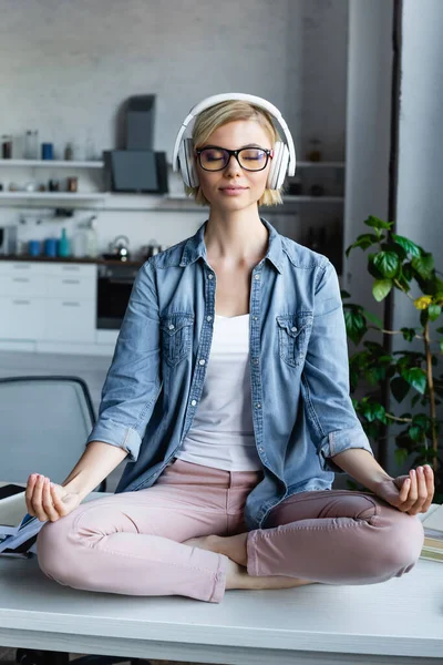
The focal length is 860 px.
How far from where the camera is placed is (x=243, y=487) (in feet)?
5.28

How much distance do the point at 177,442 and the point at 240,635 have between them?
49 centimetres

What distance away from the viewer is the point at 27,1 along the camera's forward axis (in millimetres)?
8688

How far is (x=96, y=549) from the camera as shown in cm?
131

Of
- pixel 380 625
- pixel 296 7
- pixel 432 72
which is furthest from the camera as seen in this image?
pixel 296 7

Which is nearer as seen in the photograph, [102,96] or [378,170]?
[378,170]

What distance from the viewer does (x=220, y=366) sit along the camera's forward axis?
1.67 m

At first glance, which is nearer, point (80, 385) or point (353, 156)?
point (80, 385)

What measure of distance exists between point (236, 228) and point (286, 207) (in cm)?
674

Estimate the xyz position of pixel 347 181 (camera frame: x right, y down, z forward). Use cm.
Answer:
(105, -126, 717)

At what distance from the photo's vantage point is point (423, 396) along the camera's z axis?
3.44 meters

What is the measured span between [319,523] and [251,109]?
79 centimetres

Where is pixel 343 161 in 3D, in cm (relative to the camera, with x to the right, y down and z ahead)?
(118, -165, 828)

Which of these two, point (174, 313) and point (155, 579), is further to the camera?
point (174, 313)

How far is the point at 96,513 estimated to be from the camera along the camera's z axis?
4.49 ft

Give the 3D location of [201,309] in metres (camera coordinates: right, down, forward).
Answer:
(-0.04, -0.04, 1.68)

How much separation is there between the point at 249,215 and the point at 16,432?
966 mm

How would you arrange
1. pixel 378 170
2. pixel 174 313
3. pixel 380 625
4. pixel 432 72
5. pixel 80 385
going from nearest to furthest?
pixel 380 625
pixel 174 313
pixel 80 385
pixel 432 72
pixel 378 170

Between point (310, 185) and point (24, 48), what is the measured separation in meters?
3.25

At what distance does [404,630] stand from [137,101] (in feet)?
25.4

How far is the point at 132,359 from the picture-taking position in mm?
1645

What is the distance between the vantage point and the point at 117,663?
91.4 inches

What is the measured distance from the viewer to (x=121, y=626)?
4.07 feet
